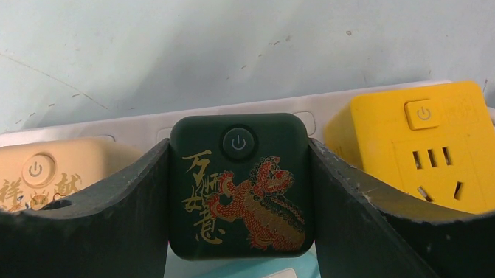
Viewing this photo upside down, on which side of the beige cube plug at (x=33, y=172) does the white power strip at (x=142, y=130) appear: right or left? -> left
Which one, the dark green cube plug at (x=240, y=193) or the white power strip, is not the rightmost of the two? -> the white power strip
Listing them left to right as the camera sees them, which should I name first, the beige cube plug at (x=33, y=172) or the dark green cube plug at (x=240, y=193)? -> the beige cube plug
